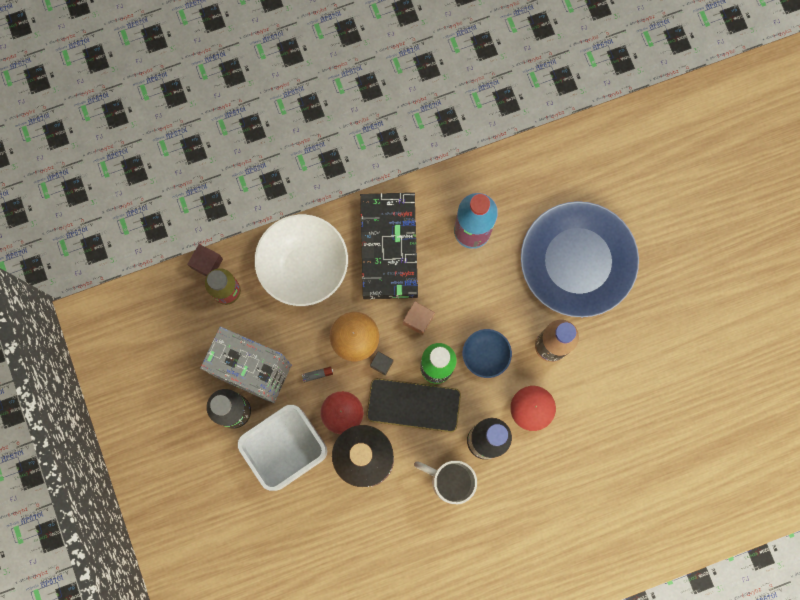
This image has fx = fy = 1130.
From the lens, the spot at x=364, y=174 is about 2.85 m away.
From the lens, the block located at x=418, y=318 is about 1.83 m away.
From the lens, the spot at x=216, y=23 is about 2.92 m away.
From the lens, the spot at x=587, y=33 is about 2.91 m away.
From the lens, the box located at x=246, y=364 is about 1.69 m away.
